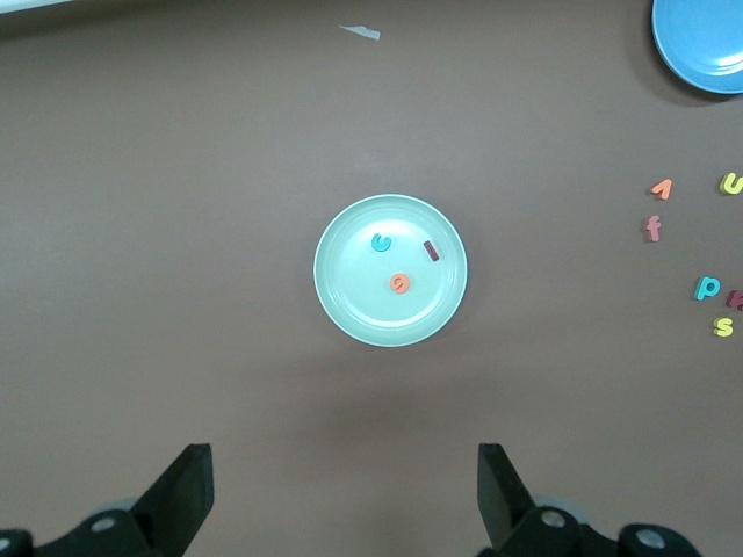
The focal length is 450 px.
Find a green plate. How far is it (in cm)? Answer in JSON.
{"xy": [386, 237], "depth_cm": 59.3}
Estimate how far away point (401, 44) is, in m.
0.578
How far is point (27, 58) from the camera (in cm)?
59.6
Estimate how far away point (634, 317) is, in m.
0.599
